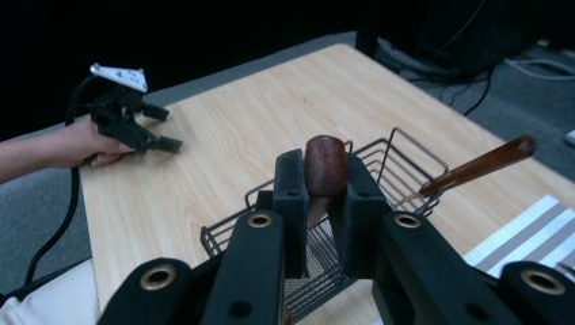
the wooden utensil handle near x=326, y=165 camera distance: 0.086 m
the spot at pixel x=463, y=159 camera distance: 0.445 m
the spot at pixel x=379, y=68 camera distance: 0.623 m
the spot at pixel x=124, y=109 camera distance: 0.430 m
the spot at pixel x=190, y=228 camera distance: 0.391 m
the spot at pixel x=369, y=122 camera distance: 0.511 m
